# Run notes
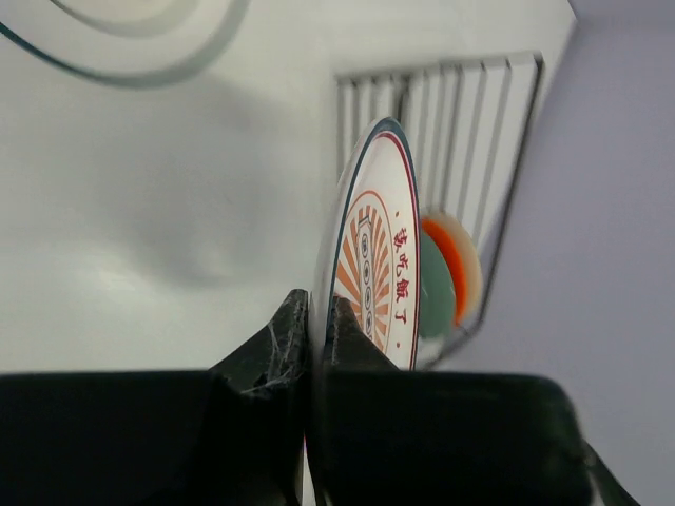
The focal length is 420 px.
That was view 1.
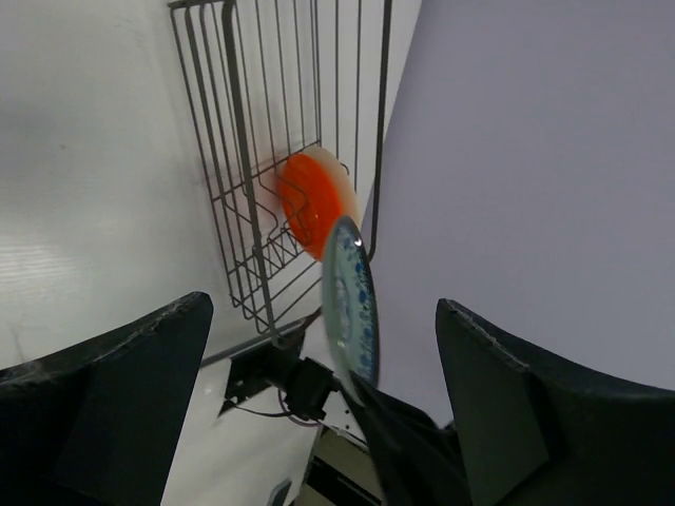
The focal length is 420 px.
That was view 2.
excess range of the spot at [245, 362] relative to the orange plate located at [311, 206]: 153 mm
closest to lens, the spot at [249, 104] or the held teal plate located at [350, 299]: The held teal plate located at [350, 299]
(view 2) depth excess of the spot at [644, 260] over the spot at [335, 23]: 103 mm
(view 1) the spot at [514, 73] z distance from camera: 638 mm
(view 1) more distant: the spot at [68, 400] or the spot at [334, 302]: The spot at [334, 302]
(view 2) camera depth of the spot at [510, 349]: 93 mm
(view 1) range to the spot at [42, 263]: 290 mm
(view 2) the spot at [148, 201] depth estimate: 419 mm
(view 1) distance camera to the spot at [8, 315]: 287 mm
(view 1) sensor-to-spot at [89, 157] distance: 284 mm
